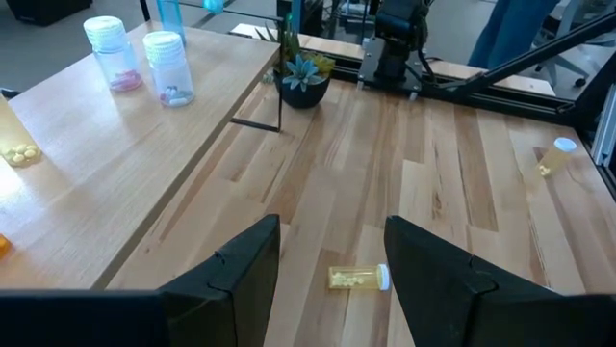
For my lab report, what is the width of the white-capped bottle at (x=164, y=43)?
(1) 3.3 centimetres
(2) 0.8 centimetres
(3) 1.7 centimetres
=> 1
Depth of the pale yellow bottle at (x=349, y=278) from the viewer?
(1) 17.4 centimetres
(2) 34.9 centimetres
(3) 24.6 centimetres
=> 2
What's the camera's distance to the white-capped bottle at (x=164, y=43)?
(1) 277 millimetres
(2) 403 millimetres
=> 1
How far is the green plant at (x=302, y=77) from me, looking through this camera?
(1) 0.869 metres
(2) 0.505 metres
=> 2
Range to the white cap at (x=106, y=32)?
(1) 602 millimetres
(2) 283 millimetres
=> 2
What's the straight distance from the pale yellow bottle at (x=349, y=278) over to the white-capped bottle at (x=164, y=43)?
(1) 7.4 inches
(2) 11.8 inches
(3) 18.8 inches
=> 2
